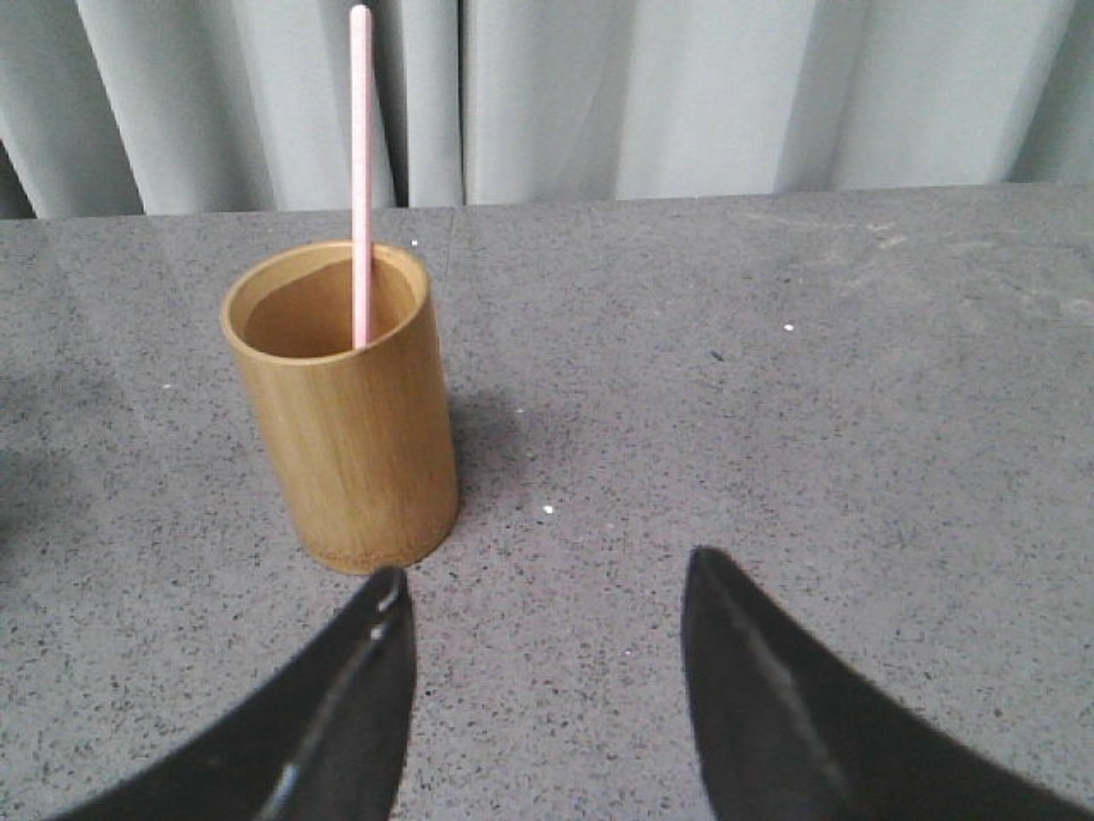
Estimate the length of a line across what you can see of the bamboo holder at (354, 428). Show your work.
True size ≈ 7.4 cm
Edge pixels: (258, 421), (444, 391)
Size in the image = sqrt((444 - 258)^2 + (421 - 391)^2) = 188 px
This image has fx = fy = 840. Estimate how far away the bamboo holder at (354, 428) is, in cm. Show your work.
Depth = focal length * true size / size in the image = 840 * 7.4 / 188 = 33.1 cm
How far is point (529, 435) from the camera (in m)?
0.45
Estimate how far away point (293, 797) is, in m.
0.06
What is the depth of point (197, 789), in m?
0.07
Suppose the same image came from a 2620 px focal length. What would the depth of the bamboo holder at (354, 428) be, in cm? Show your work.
Depth = focal length * true size / size in the image = 2620 * 7.4 / 188 = 103.1 cm
